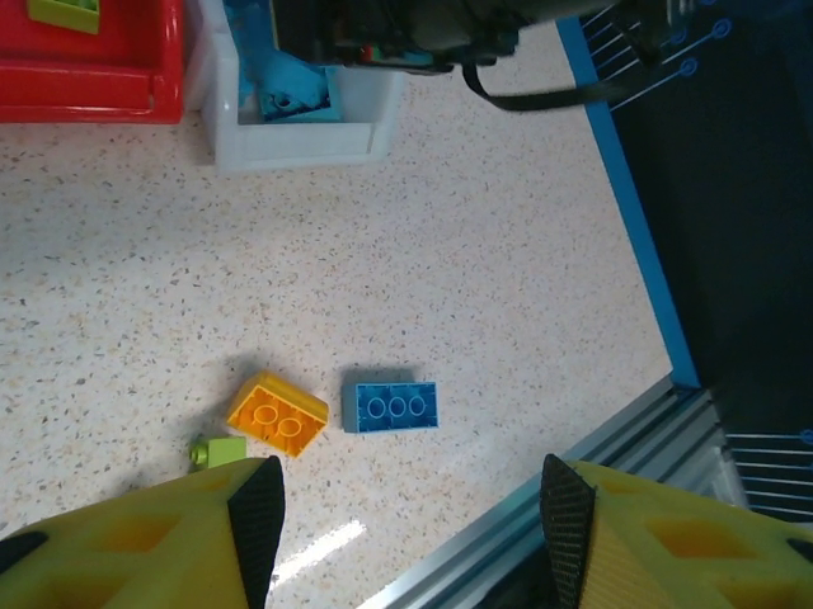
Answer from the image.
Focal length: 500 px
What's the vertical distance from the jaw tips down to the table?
0.224 metres
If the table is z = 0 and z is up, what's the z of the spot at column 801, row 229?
0.139 metres
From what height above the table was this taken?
0.305 metres
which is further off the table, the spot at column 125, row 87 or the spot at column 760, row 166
the spot at column 760, row 166
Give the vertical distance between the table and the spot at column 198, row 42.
0.061 metres
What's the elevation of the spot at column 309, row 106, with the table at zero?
0.027 metres
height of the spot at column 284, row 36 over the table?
0.102 metres
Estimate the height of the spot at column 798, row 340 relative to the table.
0.107 metres
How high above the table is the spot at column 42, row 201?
0.000 metres
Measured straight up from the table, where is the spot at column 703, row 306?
0.026 metres
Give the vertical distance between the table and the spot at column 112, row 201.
0.000 metres
